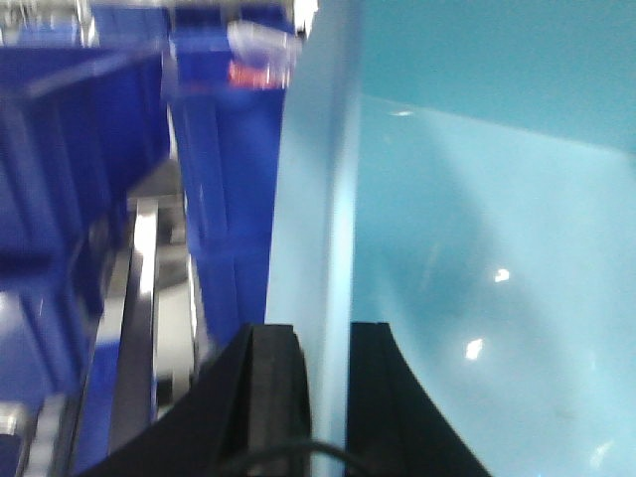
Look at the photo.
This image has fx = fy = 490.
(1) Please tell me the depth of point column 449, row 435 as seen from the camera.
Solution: 3.0 inches
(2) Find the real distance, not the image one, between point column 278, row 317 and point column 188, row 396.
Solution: 3.4 inches
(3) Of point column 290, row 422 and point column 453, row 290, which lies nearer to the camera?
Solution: point column 290, row 422
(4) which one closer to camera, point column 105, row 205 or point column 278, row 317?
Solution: point column 278, row 317
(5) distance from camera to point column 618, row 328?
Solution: 8.6 inches
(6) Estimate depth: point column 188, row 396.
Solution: 3.5 inches
